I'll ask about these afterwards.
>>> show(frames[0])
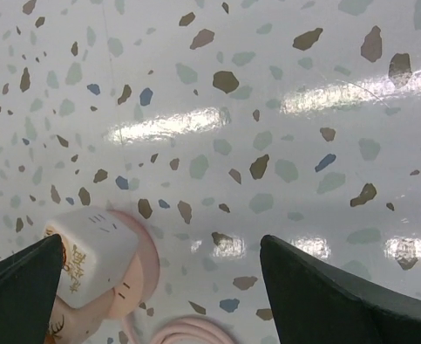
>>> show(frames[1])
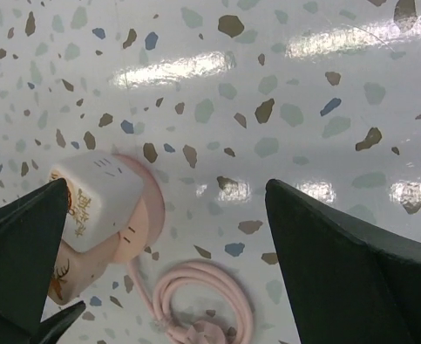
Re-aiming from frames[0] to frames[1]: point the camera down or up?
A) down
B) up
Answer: A)
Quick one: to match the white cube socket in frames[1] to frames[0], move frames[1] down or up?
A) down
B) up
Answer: A)
